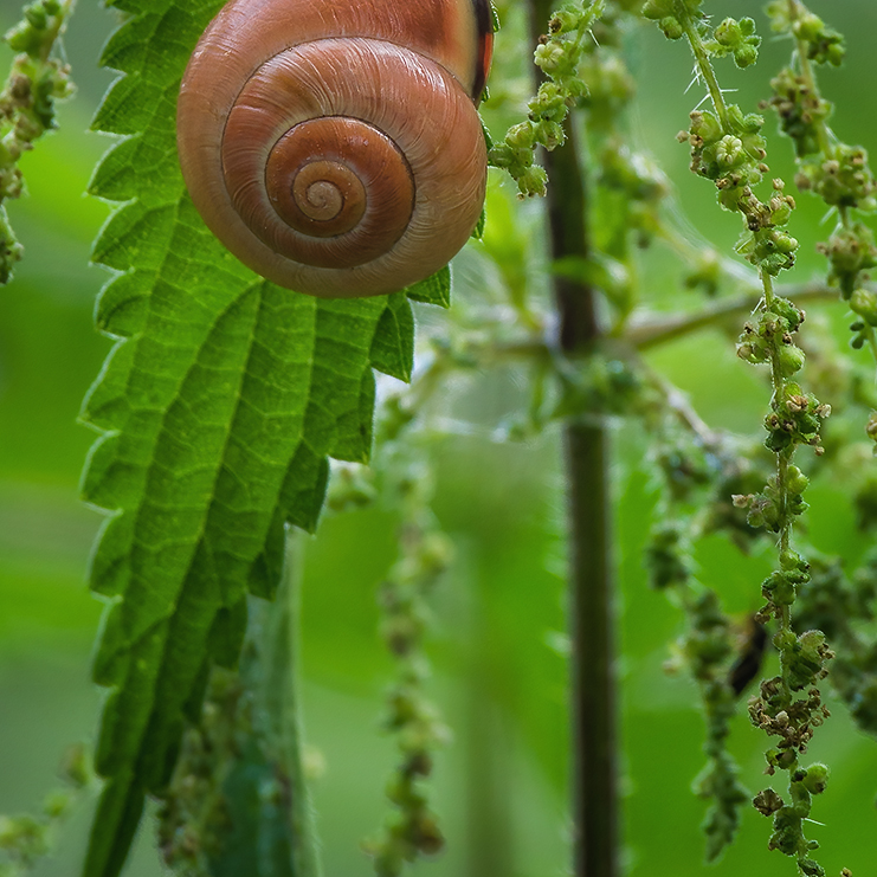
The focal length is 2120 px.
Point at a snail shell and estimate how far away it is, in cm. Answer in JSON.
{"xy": [343, 114], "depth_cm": 11.2}
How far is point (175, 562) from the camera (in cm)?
11.9
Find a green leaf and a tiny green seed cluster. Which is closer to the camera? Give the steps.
Green leaf: pixel (187, 305), depth ≈ 11.7 cm
Tiny green seed cluster: pixel (406, 623), depth ≈ 15.4 cm
Depths: 11.7 < 15.4
Closer to the camera: green leaf
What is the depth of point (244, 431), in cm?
11.9
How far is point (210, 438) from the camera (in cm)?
11.8
